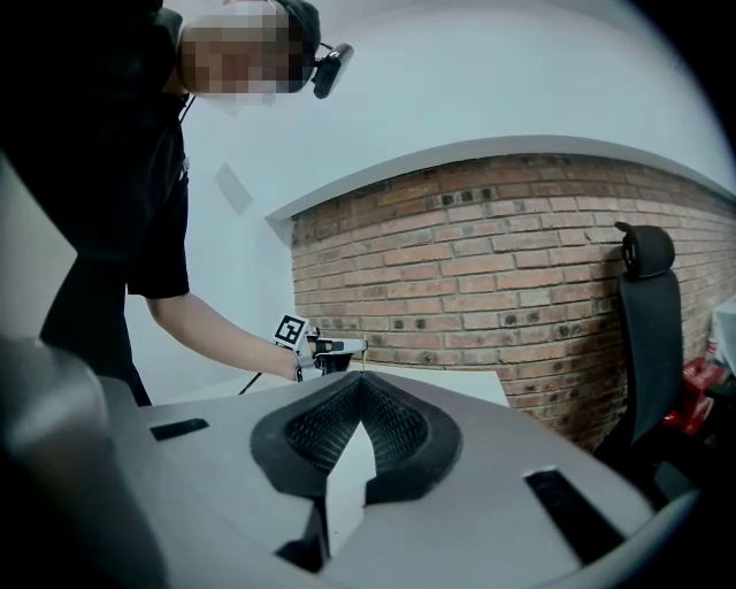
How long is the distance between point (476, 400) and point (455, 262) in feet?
1.72

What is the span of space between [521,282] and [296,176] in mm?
910

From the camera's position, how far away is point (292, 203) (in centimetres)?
65.3

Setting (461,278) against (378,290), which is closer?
(461,278)

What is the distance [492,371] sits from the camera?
45.5cm

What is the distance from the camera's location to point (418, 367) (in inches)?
22.25

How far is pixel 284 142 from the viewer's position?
656mm

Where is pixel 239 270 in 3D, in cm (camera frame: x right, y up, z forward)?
(-56.2, 8.0, 66.4)

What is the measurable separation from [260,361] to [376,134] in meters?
0.72

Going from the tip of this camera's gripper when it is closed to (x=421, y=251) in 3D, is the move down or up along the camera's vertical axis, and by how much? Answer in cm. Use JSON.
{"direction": "up", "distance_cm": 18.0}

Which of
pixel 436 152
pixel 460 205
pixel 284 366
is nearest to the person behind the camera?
pixel 284 366

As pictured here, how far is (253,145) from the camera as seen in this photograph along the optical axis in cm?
70.7

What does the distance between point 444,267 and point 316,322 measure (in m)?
0.57

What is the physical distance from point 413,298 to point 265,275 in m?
0.66

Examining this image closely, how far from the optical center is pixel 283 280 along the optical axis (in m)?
0.81

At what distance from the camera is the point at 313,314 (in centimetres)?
76.5

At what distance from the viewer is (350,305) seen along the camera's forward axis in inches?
26.77

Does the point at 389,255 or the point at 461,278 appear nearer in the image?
the point at 461,278

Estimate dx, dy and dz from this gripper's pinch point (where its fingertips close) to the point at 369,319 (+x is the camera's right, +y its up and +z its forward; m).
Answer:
(0.018, -0.060, 0.537)

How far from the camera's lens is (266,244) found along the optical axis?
751 mm

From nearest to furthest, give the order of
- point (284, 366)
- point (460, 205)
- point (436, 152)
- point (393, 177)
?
point (284, 366) < point (436, 152) < point (460, 205) < point (393, 177)

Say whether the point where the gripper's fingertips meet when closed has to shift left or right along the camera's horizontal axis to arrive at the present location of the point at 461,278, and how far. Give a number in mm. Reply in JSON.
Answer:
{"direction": "right", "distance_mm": 307}

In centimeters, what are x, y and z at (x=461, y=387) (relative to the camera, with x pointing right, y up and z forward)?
(25.5, -26.4, 39.5)

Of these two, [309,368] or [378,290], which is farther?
[378,290]

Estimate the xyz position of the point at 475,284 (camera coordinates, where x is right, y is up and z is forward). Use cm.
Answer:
(33.9, 1.4, 48.8)

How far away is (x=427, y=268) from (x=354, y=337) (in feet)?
1.24

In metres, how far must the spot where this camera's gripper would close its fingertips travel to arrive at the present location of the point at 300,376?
0.26
